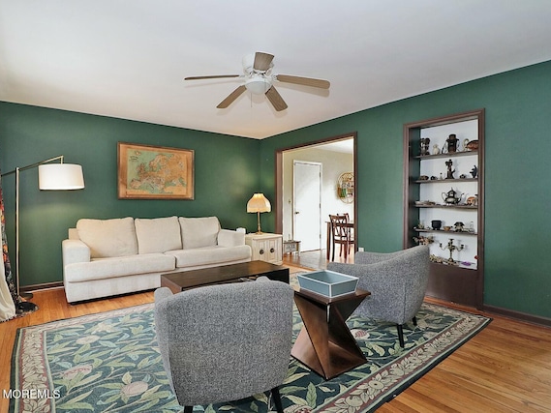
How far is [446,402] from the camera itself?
186 cm

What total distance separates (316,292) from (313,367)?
19.4 inches

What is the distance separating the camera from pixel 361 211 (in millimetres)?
4591

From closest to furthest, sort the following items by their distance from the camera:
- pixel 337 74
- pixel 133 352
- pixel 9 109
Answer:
pixel 133 352 < pixel 337 74 < pixel 9 109

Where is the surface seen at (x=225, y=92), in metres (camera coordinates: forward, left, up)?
(3.72, 0.58, 1.33)

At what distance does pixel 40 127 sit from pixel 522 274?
19.2 feet

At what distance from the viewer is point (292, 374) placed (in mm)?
2112

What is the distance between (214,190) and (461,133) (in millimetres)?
3909

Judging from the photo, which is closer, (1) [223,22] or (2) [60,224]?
(1) [223,22]

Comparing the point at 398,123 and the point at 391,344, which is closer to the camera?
the point at 391,344

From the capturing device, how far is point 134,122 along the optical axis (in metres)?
4.94

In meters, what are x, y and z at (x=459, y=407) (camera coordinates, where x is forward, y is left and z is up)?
(1.82, -1.04, -1.14)

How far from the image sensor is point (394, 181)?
417 cm

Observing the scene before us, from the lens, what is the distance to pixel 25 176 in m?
4.14

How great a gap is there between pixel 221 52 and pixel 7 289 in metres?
3.14

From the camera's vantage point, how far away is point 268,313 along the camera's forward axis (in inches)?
58.9

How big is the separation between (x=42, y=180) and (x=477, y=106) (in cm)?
494

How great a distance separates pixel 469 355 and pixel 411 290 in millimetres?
620

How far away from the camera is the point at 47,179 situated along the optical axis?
3.70 m

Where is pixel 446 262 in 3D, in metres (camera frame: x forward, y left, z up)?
(3.79, -2.01, -0.66)

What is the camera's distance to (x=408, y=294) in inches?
97.8

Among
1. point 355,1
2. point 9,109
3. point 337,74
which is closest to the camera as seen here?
point 355,1

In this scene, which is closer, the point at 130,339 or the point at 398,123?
the point at 130,339
